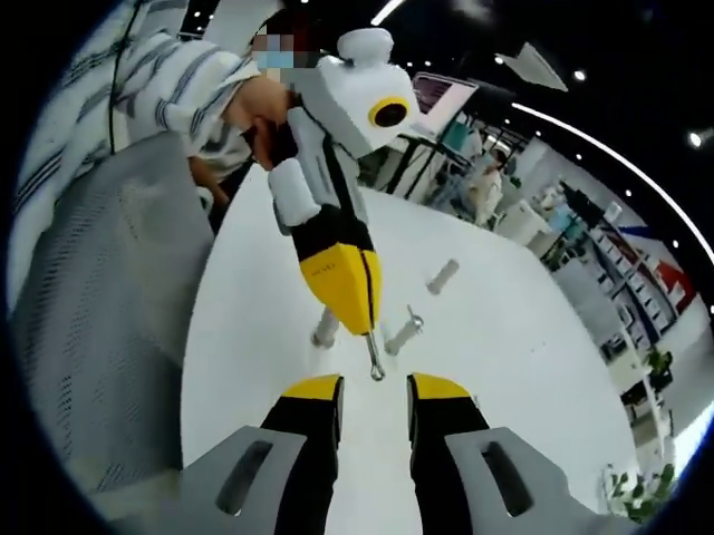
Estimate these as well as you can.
**Which is at less depth: the spot at [436, 354] or the spot at [440, 94]?
1: the spot at [436, 354] 2: the spot at [440, 94]**
1: the spot at [436, 354]

**Please report the distance between the lens and the spot at [420, 378].
1: 17.8 centimeters 2: 9.8 centimeters**
2: 9.8 centimeters

**Distance of the spot at [493, 174] from the lens?
1: 91.4 centimeters 2: 184.6 centimeters**
2: 184.6 centimeters

**Where along the depth axis is the spot at [508, 196], counting from the camera?
1: 262.5 centimeters 2: 497.6 centimeters 3: 943.3 centimeters**
1: 262.5 centimeters

**Estimate the camera's range to the spot at [424, 136].
1: 20.0 centimeters 2: 34.3 centimeters 3: 58.7 centimeters 4: 11.7 centimeters**
3: 58.7 centimeters

**Give me the range from the camera to the spot at [292, 260].
1: 139.2 centimeters 2: 31.2 centimeters 3: 65.9 centimeters 4: 14.7 centimeters**
2: 31.2 centimeters

**What's the as-the-crow-flies distance from the spot at [420, 378] to the spot at [436, 354]?
1: 4.8 centimeters 2: 2.3 centimeters 3: 21.2 centimeters 4: 10.1 centimeters**
3: 21.2 centimeters

